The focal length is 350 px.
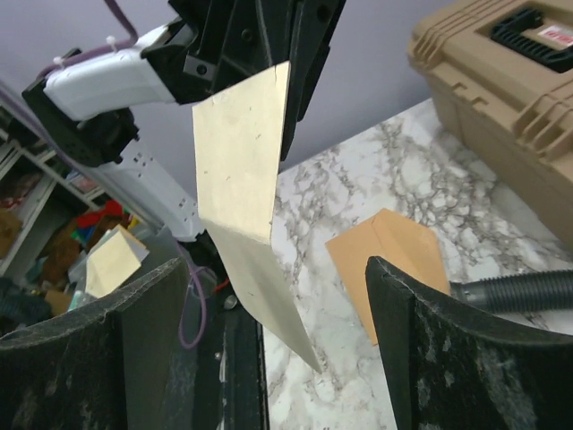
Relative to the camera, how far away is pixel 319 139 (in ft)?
2.894

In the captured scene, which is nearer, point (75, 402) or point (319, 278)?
point (75, 402)

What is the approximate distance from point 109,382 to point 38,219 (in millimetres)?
3239

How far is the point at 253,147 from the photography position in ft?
0.504

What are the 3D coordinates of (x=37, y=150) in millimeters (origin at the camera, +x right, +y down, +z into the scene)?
(-1653, -442, 2274)

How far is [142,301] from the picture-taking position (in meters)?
0.102

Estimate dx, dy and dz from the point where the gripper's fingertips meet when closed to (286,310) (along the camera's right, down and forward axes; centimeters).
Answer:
(0.4, 2.2, 0.9)

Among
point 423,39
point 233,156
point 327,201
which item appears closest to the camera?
point 233,156

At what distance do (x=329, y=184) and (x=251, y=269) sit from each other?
2.028 ft

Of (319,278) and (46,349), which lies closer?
(46,349)

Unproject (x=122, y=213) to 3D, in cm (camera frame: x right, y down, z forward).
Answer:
(-116.9, -2.7, 244.4)

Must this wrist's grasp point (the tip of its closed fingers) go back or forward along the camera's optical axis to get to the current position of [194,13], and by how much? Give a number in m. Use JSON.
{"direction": "forward", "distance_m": 0.122}

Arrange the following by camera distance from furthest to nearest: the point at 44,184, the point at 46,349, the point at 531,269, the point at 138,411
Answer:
the point at 44,184 → the point at 531,269 → the point at 138,411 → the point at 46,349

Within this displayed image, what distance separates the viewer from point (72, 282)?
2215 mm

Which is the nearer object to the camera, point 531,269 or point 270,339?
point 531,269

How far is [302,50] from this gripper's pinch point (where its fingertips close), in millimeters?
101

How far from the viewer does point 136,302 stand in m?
0.098

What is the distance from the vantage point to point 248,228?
15.0 centimetres

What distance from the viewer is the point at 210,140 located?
0.638 ft

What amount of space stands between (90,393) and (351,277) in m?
0.539

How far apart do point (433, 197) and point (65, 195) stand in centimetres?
297.3

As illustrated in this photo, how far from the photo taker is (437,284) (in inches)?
20.00

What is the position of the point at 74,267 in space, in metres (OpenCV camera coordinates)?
(-1.391, 0.323, 2.254)

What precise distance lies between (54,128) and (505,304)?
23.56 inches

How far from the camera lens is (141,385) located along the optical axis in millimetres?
100

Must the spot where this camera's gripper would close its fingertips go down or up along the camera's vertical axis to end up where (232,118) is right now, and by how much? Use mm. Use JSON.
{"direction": "up", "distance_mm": 69}

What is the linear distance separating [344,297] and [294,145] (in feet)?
1.477
